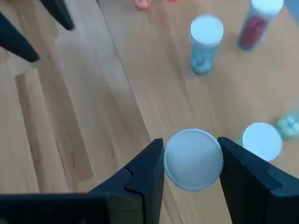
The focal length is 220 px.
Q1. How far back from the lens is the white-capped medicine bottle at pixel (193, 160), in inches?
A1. Approximately 3.6 in.

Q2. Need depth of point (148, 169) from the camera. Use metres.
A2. Roughly 0.074 m from the viewpoint.

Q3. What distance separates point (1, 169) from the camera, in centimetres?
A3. Looks like 38.7 cm.

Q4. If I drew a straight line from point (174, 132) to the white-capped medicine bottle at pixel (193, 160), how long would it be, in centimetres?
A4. It's about 12.5 cm.

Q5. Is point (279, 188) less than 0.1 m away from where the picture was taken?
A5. yep

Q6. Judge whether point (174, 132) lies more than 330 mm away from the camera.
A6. nope

